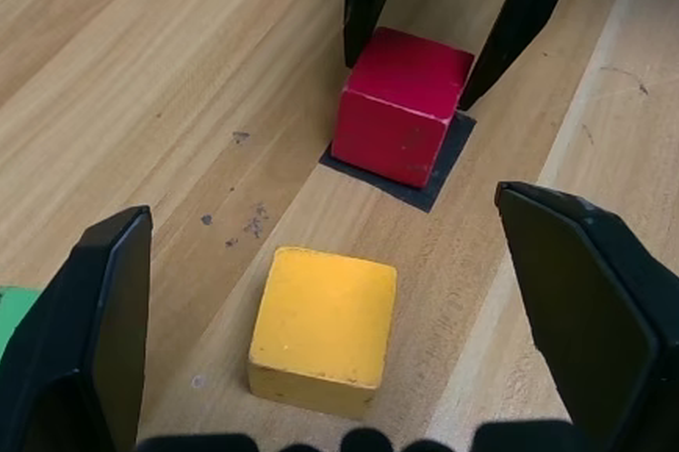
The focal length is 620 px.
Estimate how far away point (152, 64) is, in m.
0.289
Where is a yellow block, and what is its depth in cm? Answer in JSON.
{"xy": [324, 330], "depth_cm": 17.9}
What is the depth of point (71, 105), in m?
0.278
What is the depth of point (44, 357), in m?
0.080
